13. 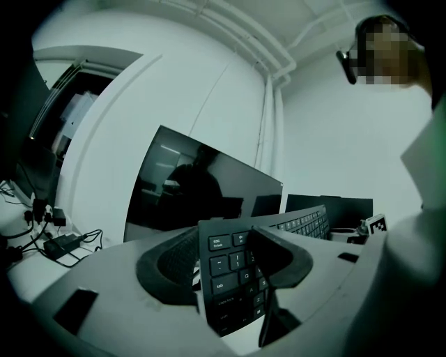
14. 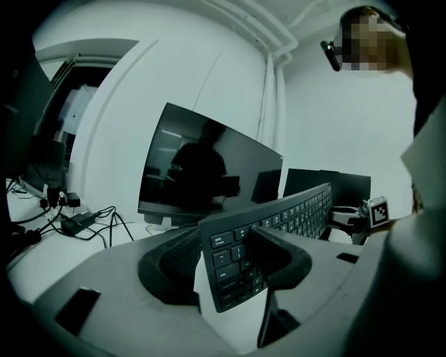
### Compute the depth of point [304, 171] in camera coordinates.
0.588m.

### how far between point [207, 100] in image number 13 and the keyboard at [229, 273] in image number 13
0.796m.

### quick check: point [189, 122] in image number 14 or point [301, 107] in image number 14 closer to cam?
Point [189, 122] in image number 14.

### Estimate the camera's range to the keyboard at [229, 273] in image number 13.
0.074m.

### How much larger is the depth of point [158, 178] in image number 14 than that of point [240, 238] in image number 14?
0.194m.

